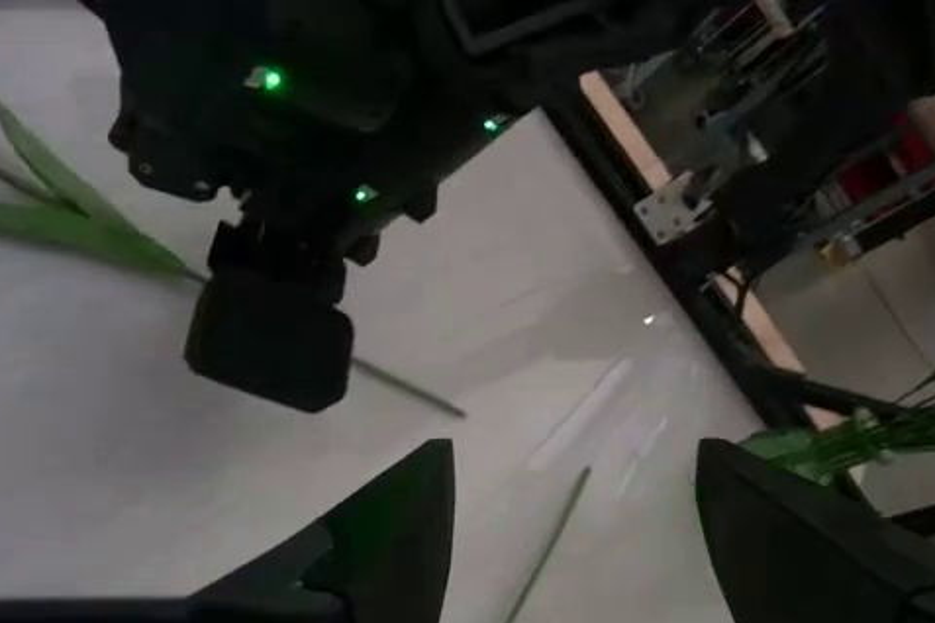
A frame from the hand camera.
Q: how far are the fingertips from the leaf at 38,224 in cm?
30.8
